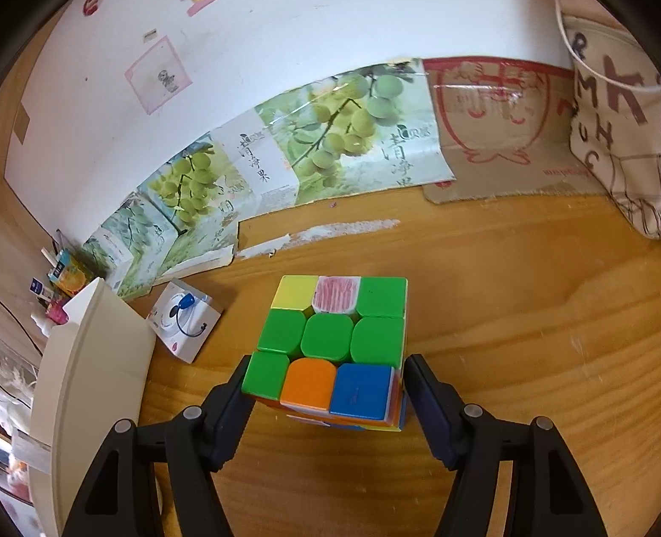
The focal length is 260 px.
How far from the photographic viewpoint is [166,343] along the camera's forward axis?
0.585 feet

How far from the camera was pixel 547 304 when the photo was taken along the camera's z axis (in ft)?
0.37

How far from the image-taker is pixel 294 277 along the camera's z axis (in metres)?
0.11

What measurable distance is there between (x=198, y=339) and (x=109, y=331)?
0.291 ft

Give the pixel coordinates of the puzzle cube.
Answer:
(330, 344)

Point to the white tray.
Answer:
(88,372)

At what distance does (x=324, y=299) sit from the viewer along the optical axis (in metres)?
0.10

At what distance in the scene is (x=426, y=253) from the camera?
16.7 centimetres

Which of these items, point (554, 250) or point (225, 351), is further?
point (225, 351)

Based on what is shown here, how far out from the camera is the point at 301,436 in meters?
0.12

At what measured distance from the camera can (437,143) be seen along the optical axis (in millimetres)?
224

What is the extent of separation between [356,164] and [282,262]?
0.13m

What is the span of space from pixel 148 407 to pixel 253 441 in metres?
0.13

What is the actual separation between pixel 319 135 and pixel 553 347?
0.25 meters

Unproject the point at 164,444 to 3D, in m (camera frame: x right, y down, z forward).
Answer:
(-0.053, 0.053, 0.056)

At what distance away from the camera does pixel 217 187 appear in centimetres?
29.0

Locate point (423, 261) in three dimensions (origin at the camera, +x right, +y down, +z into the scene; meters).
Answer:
(0.060, -0.005, 0.163)

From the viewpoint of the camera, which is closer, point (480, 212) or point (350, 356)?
point (350, 356)

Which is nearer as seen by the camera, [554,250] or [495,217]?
[554,250]
